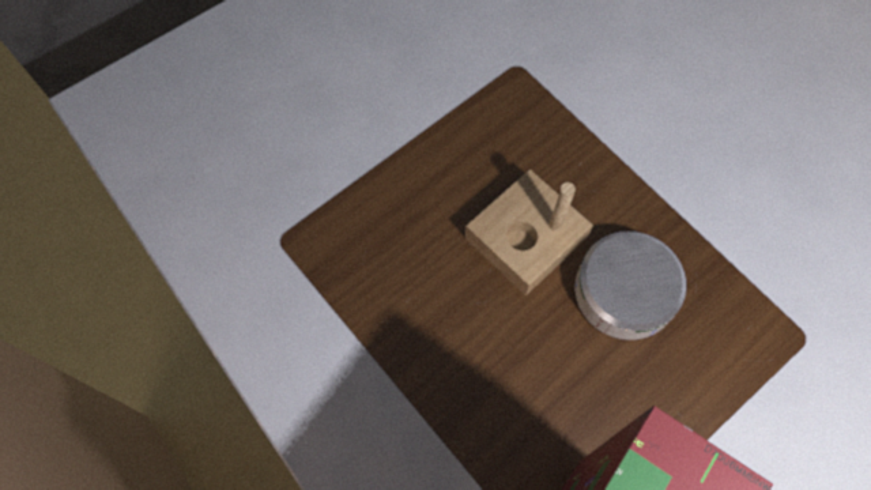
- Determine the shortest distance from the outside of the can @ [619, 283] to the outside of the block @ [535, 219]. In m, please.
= 0.013
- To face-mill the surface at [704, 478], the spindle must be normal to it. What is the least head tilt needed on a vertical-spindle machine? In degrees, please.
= 0
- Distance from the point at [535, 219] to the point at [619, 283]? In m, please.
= 0.088
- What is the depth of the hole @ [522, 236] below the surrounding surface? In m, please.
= 0.019
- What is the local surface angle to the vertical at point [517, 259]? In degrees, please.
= 90
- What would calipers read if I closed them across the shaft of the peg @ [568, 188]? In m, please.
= 0.011
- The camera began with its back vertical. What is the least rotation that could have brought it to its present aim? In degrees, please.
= 67
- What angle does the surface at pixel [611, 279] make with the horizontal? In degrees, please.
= 0
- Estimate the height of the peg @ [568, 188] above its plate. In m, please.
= 0.069
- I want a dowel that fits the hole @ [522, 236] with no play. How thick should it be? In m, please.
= 0.026
